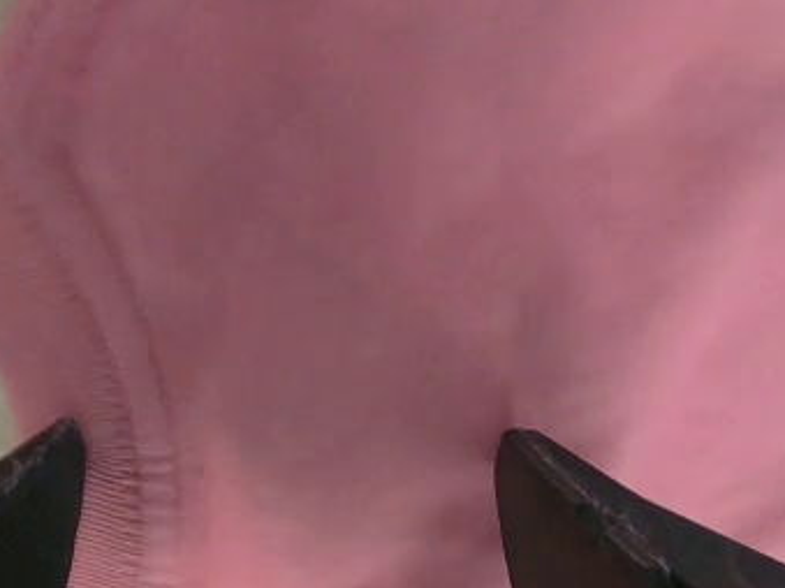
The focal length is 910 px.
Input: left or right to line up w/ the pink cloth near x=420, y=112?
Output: The pink cloth near x=420, y=112? right.
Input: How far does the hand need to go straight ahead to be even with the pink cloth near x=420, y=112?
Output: 3.7 centimetres.
